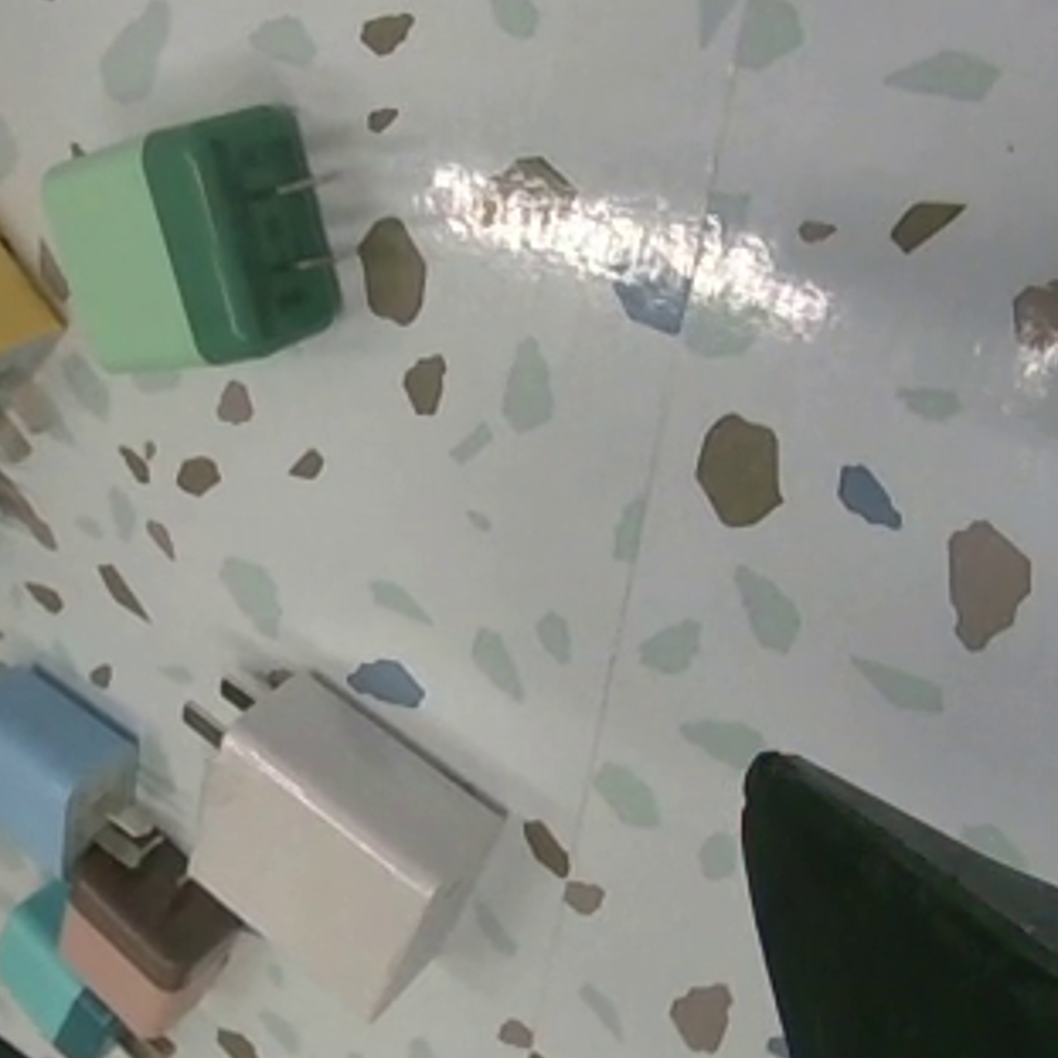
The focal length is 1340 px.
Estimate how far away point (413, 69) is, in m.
0.22
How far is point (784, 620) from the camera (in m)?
0.22
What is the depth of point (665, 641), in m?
0.24
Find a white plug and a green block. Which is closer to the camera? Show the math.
White plug: at (345, 841), depth ≈ 27.1 cm
Green block: at (185, 246), depth ≈ 22.9 cm
Depths: 22.9 < 27.1
Answer: green block
